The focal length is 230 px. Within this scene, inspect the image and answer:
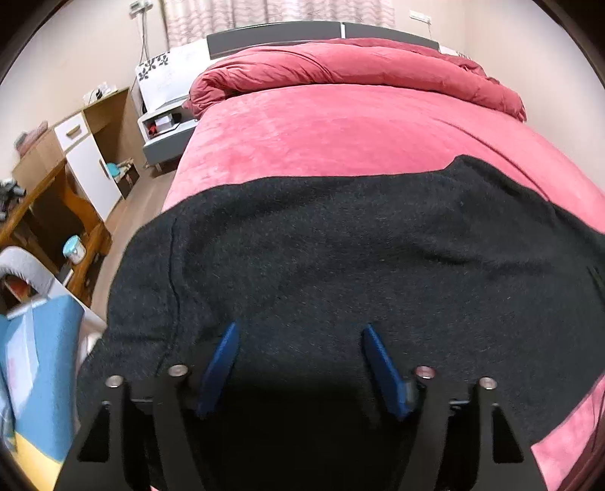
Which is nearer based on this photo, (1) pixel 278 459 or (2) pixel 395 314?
(1) pixel 278 459

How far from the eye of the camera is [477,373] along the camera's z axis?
0.319ft

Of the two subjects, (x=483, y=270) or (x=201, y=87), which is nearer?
(x=483, y=270)

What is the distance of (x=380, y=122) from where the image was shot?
1.116 ft

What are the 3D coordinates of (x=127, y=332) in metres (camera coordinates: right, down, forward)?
(-0.096, 0.039, 0.100)

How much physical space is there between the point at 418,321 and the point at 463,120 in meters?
0.594

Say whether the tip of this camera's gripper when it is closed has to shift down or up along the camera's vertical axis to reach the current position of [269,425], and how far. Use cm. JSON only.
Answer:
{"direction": "down", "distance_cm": 4.6}

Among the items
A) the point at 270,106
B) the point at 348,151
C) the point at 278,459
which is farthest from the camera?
the point at 270,106

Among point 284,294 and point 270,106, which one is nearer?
point 284,294

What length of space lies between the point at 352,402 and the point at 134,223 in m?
1.363

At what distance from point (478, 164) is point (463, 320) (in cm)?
17.9

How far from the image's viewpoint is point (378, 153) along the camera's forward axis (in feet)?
0.879

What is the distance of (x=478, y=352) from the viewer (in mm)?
105

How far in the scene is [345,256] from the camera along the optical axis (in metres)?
0.143

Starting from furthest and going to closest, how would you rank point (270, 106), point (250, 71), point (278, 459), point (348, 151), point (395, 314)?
point (250, 71), point (270, 106), point (348, 151), point (395, 314), point (278, 459)

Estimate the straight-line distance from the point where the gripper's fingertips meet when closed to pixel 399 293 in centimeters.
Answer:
6.5

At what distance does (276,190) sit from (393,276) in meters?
0.095

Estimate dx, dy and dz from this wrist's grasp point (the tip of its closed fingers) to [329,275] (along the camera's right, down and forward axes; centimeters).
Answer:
(1.8, -2.7, 0.7)

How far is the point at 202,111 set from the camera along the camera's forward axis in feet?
2.160

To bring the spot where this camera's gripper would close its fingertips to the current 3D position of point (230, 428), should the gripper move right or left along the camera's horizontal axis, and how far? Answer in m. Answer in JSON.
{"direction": "left", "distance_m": 0.034}

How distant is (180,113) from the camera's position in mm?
1219

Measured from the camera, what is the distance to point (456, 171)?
19.6 centimetres

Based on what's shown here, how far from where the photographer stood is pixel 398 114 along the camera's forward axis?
14.77 inches

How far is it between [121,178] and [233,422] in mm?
1708

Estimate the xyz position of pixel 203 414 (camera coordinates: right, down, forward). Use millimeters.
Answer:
(-30, 48, 57)

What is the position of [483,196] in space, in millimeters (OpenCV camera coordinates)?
(181, -65, 169)

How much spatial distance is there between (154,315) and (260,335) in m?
0.062
